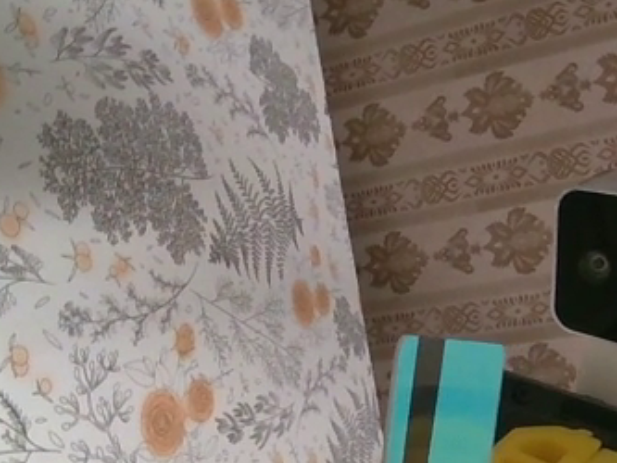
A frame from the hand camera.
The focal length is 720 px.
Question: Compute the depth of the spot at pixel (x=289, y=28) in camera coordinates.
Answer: Its depth is about 69.5 cm.

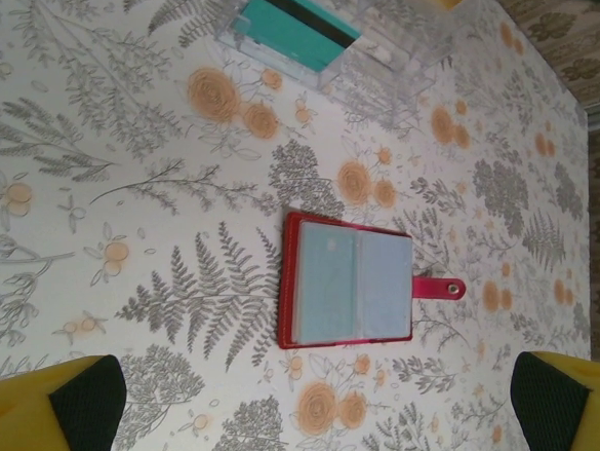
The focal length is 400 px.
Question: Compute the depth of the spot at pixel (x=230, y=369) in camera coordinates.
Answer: Its depth is about 27.5 cm.

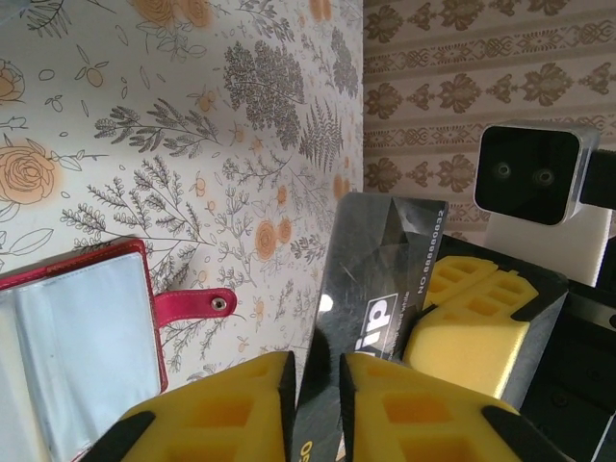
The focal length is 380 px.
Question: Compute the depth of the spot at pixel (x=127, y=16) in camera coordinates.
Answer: Its depth is about 21.5 cm.

